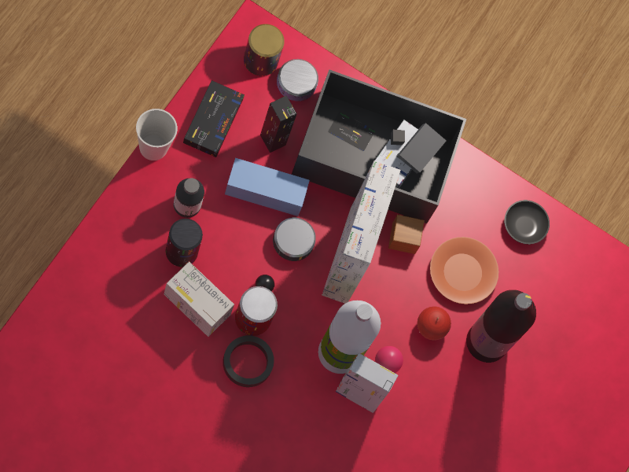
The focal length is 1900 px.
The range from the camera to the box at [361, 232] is 11.8 feet.
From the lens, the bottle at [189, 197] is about 12.4 feet away.
